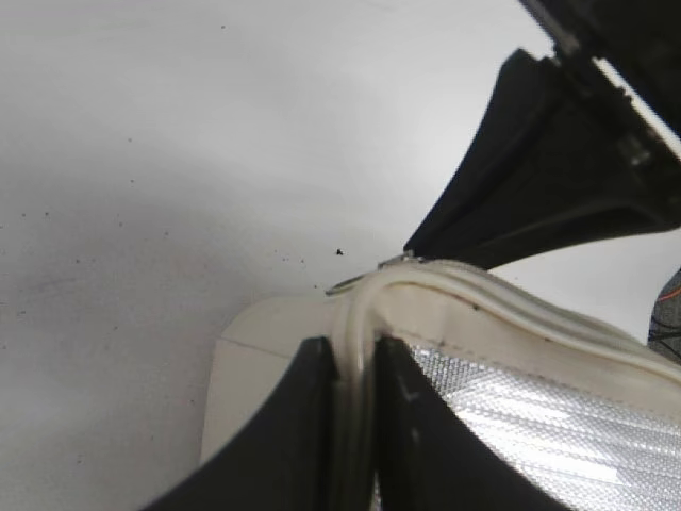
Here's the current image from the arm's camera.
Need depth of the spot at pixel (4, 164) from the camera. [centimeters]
22.7 cm.

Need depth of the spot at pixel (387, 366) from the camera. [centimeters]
10.2 cm.

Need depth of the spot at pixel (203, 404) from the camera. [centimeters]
23.6 cm.

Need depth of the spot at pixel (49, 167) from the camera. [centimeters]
23.2 cm.

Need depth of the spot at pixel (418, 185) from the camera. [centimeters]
28.2 cm.

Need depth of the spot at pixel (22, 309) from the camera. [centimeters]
22.1 cm.

